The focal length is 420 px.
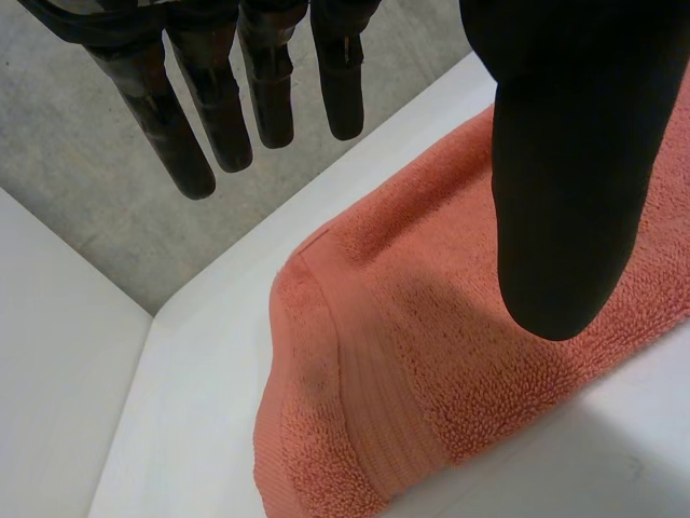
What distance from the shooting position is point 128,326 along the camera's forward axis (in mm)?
562

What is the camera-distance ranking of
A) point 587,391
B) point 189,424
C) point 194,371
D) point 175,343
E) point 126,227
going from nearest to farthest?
point 587,391 → point 189,424 → point 194,371 → point 175,343 → point 126,227

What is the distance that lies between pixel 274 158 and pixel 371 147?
148 millimetres

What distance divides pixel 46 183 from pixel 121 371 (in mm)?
284

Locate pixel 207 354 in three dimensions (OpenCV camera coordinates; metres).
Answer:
(-0.132, 0.088, 0.403)

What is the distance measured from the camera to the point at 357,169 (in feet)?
1.798

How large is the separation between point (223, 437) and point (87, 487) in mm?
150

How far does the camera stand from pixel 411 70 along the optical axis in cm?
63.8

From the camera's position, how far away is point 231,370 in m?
0.349

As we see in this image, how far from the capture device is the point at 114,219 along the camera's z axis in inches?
23.58

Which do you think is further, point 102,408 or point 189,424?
point 102,408

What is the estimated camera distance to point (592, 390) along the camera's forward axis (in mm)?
158

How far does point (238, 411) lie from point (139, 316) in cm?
38.0

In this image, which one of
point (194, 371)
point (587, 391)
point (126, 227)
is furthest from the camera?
point (126, 227)

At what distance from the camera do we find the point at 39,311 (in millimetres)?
438

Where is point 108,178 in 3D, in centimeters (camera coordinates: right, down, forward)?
(-32.7, -11.6, 57.9)

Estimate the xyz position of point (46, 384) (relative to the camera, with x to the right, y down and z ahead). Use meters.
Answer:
(-0.270, 0.110, 0.379)

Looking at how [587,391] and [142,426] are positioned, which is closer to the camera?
[587,391]

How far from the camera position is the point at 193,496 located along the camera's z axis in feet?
0.852

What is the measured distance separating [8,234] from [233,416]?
38.9 centimetres

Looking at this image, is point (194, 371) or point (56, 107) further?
point (56, 107)

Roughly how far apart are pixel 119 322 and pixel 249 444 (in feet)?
1.222

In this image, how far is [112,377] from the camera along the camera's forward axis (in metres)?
0.460
